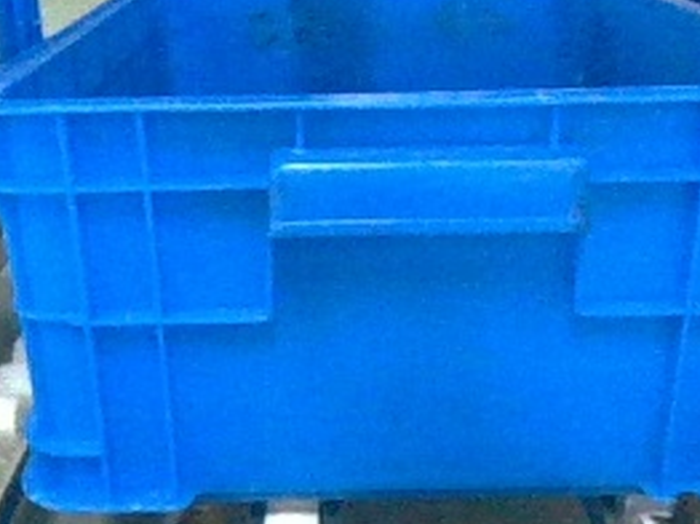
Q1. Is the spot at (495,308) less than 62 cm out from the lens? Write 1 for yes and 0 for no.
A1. 1

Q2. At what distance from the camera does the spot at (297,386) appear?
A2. 39.4 cm.

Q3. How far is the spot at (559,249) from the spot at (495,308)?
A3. 3.0 cm.

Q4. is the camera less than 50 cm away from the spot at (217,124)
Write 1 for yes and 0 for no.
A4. 1

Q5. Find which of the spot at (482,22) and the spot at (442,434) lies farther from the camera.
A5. The spot at (482,22).

